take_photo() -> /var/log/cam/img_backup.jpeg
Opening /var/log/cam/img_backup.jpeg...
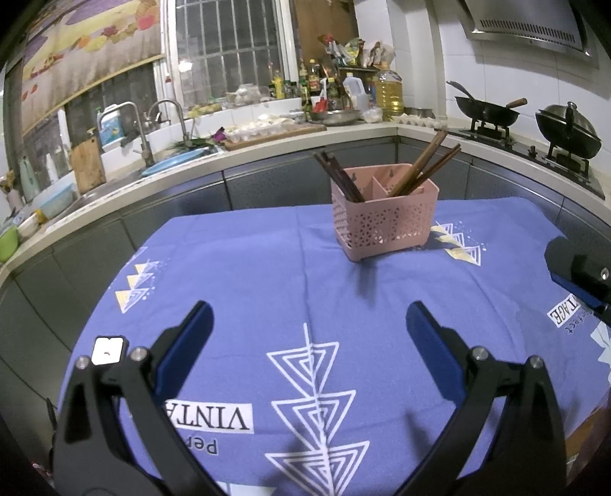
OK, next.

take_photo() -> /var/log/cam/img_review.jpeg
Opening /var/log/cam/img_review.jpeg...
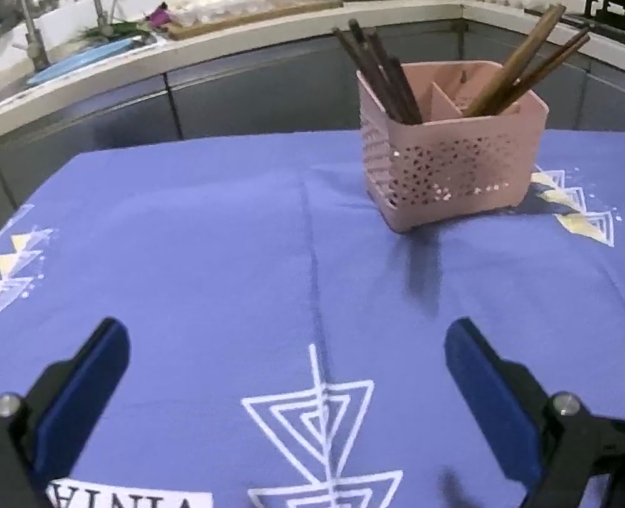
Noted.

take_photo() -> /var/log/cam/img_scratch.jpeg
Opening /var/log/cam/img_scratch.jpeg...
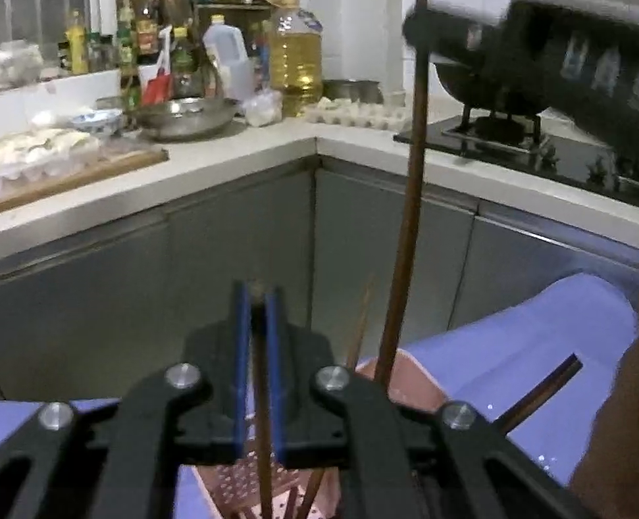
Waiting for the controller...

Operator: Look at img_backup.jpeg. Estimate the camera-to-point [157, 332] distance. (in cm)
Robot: 27.0
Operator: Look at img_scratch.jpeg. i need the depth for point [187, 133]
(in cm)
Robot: 79.2
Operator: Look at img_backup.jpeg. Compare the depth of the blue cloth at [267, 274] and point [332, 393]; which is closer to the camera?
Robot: point [332, 393]
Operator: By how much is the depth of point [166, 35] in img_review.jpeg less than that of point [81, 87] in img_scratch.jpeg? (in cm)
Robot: 17.3
